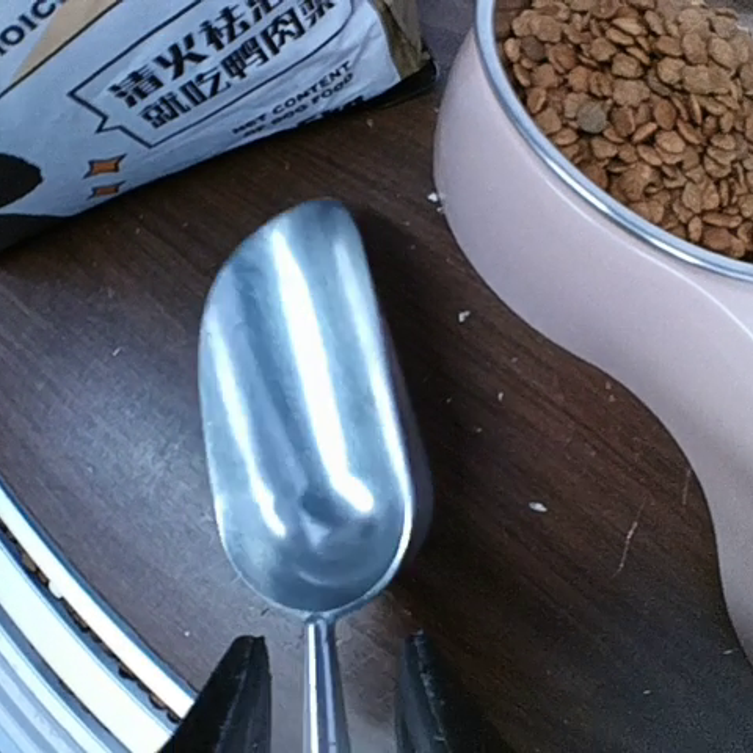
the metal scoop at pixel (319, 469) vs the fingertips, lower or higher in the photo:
higher
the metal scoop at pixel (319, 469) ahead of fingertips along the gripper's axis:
35 mm
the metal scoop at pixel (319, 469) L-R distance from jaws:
left: 3 mm
